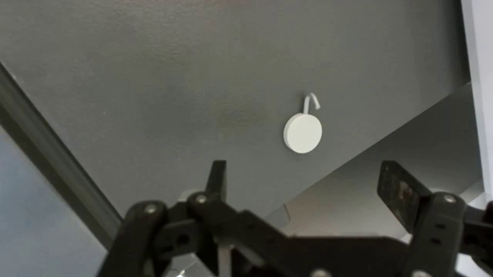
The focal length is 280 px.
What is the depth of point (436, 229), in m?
0.089
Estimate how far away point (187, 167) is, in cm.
21.3
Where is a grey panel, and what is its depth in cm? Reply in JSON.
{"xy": [173, 96], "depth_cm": 19.5}
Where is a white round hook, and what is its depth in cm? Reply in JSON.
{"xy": [302, 133], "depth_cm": 23.3}
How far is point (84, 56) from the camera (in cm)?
17.0
